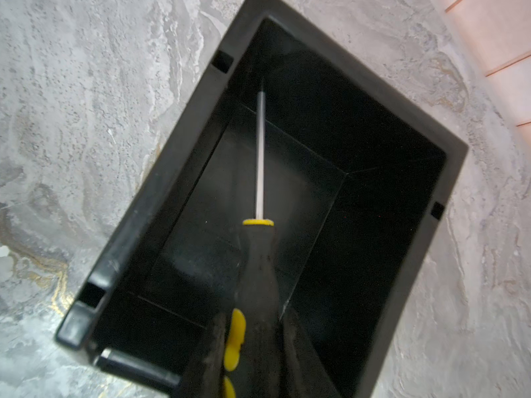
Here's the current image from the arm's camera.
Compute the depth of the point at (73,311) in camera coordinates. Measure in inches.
About 3.0 in from the camera.
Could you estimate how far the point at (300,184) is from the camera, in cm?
It's about 17.4 cm away.
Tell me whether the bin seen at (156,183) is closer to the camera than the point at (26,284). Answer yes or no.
Yes
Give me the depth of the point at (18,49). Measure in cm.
Its depth is about 13.4 cm.
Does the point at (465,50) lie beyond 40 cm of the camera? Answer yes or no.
No
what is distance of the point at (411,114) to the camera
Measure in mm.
The depth is 110 mm.
